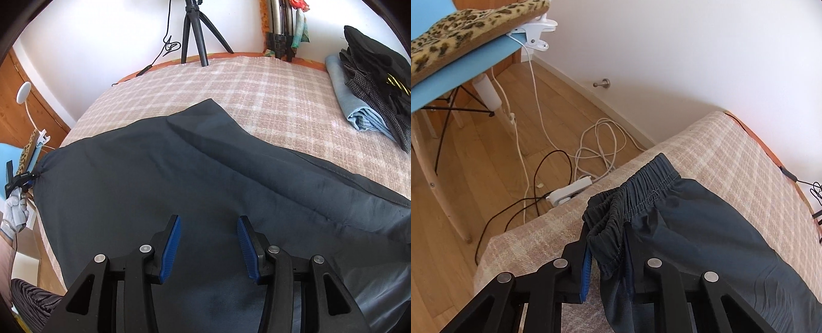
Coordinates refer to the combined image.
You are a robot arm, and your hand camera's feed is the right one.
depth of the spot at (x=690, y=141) 0.27 m
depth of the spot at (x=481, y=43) 0.18 m
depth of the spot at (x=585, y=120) 0.78 m
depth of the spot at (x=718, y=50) 0.42 m
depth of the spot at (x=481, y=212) 0.42 m
